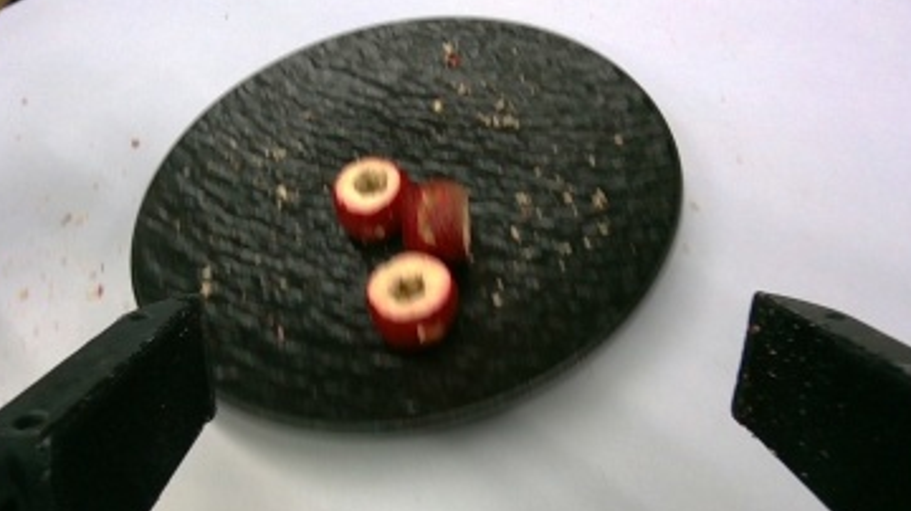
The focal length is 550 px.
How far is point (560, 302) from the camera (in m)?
0.17
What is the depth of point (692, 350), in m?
0.17
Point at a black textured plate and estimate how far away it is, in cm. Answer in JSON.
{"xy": [479, 99], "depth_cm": 24.4}
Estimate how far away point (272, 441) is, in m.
0.18
